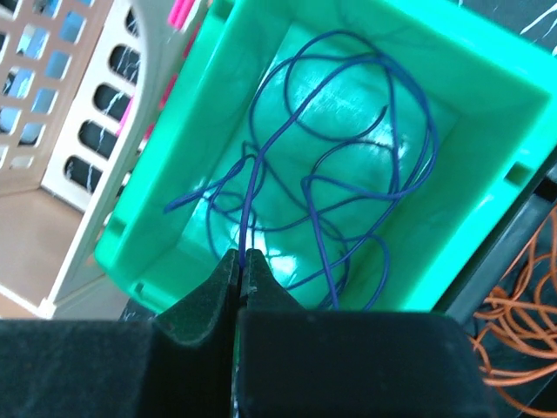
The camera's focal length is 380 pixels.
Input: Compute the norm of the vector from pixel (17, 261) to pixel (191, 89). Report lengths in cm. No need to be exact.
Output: 12 cm
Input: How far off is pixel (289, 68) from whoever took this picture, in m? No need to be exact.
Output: 0.20 m
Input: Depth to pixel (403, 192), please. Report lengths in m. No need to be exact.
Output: 0.20 m
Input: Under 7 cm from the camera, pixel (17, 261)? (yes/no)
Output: no
